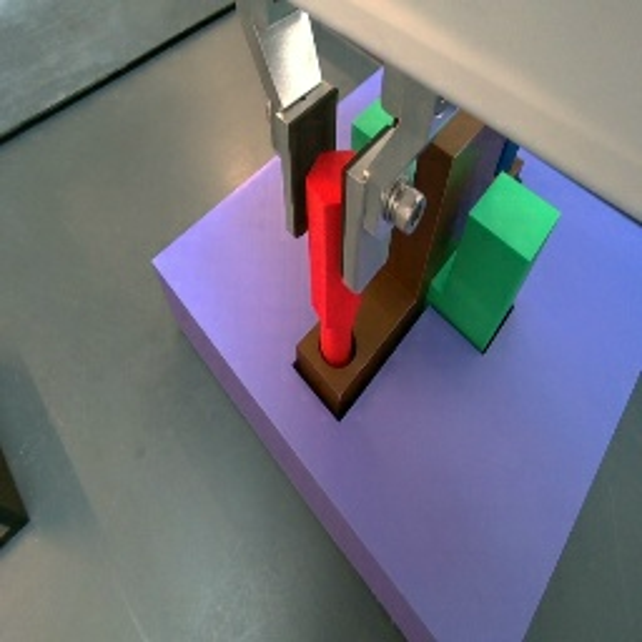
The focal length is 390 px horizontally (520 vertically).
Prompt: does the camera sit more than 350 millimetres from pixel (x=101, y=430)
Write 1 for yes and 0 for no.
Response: 0

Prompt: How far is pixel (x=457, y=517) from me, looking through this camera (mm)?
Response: About 171 millimetres.

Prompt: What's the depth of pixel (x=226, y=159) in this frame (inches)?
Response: About 13.7 inches.

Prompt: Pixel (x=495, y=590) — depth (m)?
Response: About 0.159 metres.

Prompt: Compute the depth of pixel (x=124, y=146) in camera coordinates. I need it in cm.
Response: About 35.5 centimetres.

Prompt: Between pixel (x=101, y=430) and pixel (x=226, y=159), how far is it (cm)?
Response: About 19.9 centimetres.

